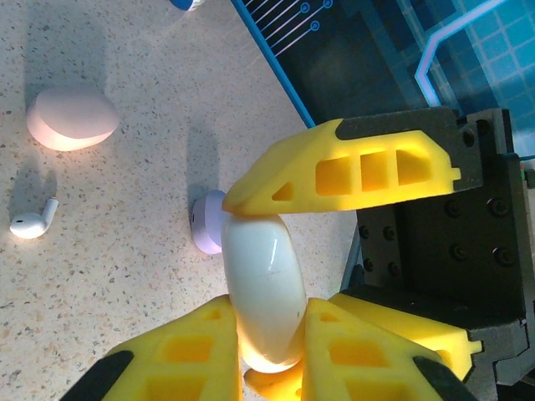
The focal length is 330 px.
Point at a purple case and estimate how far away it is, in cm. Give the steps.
Location: (207, 224)
Edges: (208, 191), (208, 253)
Size in pixels = 253 − 191 = 62 px
Actual size ≈ 5.6 cm
Depth = focal length × actual size ÷ size in pixels = 330 × 5.6 ÷ 62 = 29.8 cm
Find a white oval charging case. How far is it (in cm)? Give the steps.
Location: (263, 288)
Edges: (253, 218), (282, 370)
Size in pixels = √((282 − 253)² + (370 − 218)²) = 155 px
Actual size ≈ 3.9 cm
Depth = focal length × actual size ÷ size in pixels = 330 × 3.9 ÷ 155 = 8.3 cm
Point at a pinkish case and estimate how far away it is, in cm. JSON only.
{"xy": [71, 119], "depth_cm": 21.7}
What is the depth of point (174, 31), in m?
0.40
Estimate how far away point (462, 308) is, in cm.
11.5
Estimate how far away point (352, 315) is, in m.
0.08
